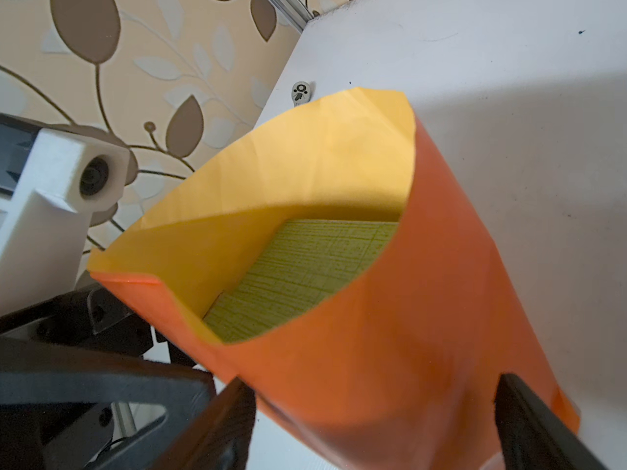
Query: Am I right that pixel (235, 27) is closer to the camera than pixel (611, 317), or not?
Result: no
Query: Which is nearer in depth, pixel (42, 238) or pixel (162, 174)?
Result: pixel (42, 238)
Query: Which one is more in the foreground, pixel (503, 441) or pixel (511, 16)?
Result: pixel (503, 441)
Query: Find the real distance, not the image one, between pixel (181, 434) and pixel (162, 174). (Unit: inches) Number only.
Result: 25.4
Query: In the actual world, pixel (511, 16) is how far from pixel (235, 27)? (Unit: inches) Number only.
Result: 21.9
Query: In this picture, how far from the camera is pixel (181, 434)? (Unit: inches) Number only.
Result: 3.2
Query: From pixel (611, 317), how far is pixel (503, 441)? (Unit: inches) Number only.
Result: 5.9
